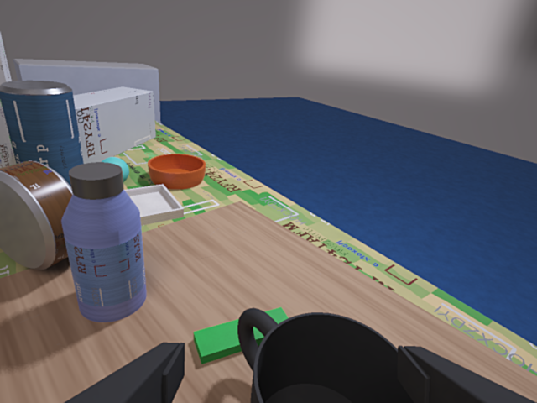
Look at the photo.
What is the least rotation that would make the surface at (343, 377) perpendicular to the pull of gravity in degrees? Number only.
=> 87
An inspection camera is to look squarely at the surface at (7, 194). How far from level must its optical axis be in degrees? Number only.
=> 0
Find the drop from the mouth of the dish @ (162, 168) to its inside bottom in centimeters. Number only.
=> 2.1
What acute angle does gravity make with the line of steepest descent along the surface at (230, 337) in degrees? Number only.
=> 90
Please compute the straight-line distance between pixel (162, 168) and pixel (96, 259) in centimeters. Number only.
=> 28.9
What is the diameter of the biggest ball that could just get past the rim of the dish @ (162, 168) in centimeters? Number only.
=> 7.1
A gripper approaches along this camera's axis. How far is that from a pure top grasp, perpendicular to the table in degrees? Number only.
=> 64
